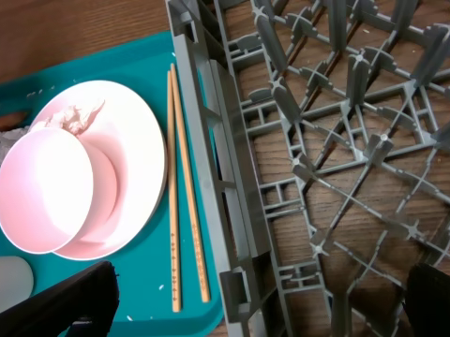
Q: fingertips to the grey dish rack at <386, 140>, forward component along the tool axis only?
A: 88 millimeters
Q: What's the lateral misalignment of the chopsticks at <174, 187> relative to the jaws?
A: left by 86 millimeters
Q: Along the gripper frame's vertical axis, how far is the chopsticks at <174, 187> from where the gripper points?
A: down by 72 millimeters
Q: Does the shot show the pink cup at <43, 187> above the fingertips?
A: yes
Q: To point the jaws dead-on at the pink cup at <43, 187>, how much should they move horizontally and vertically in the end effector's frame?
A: left by 246 millimeters, down by 91 millimeters
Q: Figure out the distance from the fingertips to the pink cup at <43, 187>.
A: 346 millimeters
